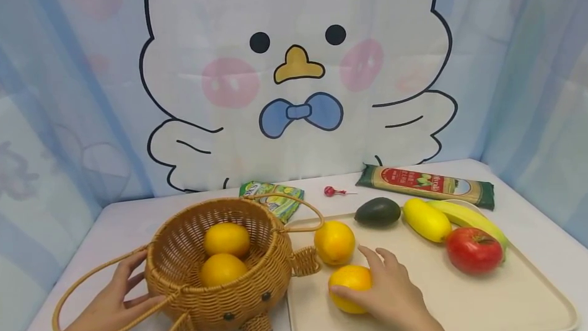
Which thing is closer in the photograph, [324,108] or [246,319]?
[246,319]

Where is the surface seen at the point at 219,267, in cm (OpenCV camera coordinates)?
(-12.4, 18.7, 49.8)

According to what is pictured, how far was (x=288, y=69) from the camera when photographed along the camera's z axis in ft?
2.13

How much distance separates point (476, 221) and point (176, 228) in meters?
0.57

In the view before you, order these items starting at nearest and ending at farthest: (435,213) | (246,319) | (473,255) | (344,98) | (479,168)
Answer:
(246,319) → (473,255) → (435,213) → (344,98) → (479,168)

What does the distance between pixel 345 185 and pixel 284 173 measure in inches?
6.26

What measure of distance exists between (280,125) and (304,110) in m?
0.07

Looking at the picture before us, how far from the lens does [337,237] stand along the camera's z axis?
54.5cm

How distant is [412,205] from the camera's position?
2.095 ft

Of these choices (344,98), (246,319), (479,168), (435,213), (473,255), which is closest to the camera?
(246,319)

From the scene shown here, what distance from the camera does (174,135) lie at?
71.5 cm

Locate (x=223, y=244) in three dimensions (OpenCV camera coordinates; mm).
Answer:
(-126, 156, 539)

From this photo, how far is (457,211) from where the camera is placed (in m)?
0.62

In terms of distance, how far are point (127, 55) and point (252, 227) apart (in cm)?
44.0

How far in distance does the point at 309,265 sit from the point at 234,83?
405 millimetres

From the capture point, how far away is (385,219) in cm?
62.6

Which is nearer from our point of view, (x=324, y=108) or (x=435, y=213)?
(x=435, y=213)

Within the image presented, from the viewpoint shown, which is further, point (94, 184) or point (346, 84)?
point (94, 184)

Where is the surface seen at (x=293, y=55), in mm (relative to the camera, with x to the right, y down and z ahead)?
(-2, -259, 636)

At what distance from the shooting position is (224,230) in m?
0.56

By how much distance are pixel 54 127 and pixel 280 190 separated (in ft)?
1.63

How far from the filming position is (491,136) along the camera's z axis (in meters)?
0.79

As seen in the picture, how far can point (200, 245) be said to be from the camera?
0.60 m
